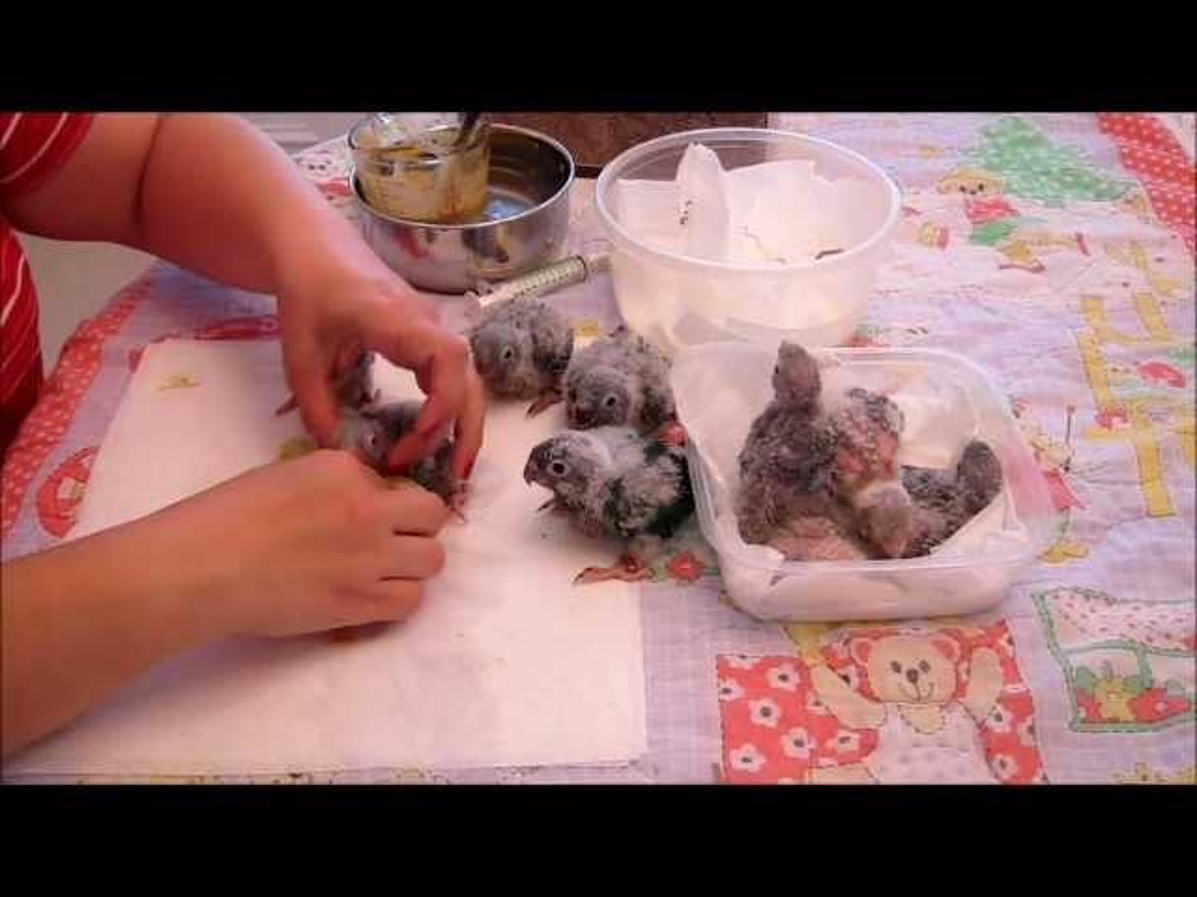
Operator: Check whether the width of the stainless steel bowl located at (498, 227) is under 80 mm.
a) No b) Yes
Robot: a)
